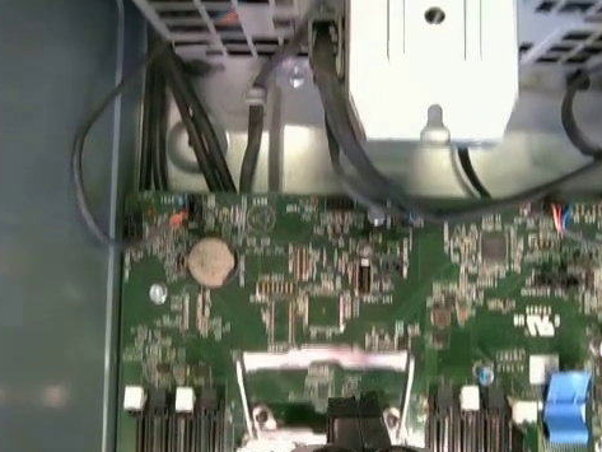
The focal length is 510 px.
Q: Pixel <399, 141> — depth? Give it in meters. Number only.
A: 0.142
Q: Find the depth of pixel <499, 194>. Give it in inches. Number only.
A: 9.1
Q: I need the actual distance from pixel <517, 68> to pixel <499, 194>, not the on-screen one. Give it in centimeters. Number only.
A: 10.3
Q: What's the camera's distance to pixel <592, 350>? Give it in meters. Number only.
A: 0.215
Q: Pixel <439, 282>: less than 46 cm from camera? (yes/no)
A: yes
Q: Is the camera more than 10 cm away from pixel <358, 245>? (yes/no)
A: yes
